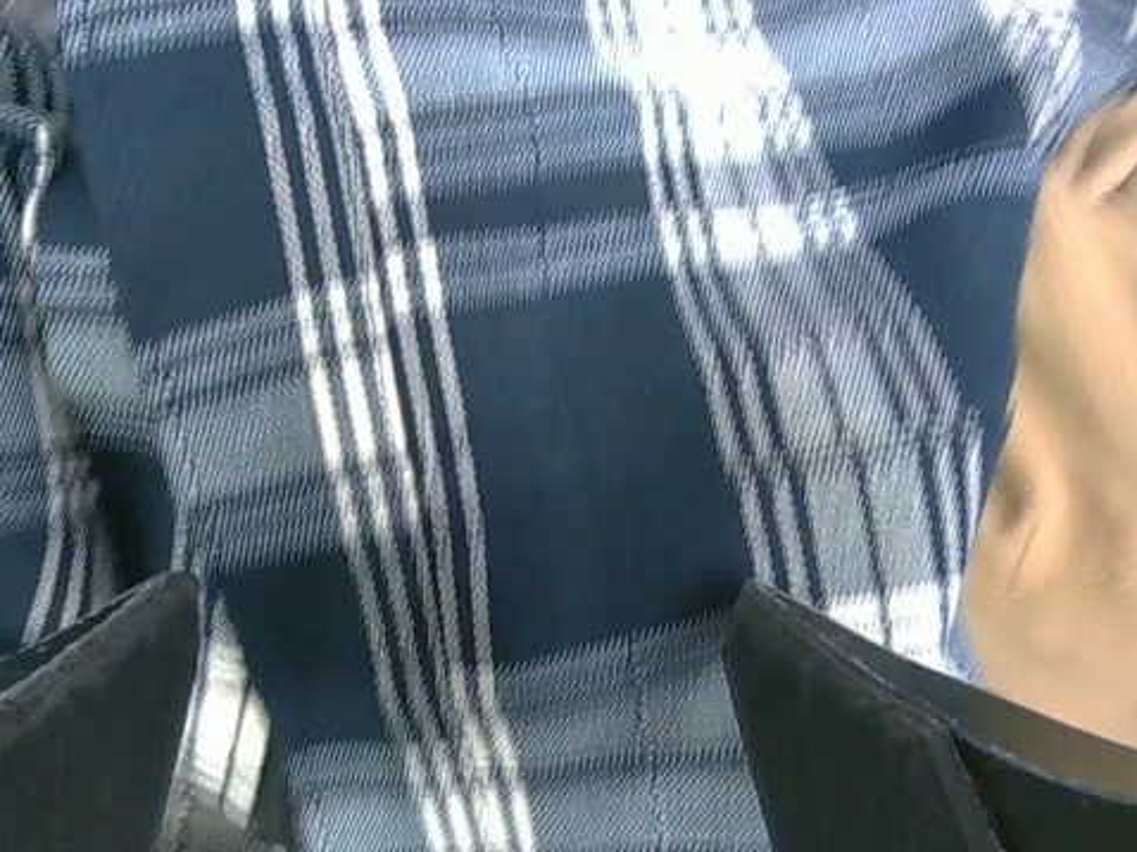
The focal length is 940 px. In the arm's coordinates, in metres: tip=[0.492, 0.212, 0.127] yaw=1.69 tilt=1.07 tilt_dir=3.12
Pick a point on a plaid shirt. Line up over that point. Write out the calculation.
Plaid shirt: pixel (479, 377)
Spot straight below the gripper: (451, 602)
Gap right in the image ≈ 0.002 m
Gap up in the image ≈ 0.035 m
Image right, in the arm's axes = (cos(yaw), sin(yaw)) = (cos(1.69), sin(1.69)) = (-0.119, 0.993)
Image up, in the arm's axes = (-sin(yaw), cos(yaw)) = (-0.993, -0.119)
Move = gap right · image right + gap up · image up = 0.002 · (-0.119, 0.993) + 0.035 · (-0.993, -0.119) = (-0.035, -0.002) m
Target = tip + move = (0.492, 0.212) + (-0.035, -0.002) = (0.457, 0.210) m
Length of the move = √((-0.035)² + (-0.002)²) = 0.035 m
Lined up before moving (within 0.02 m)? 0.035 ≥ 0.02, so no
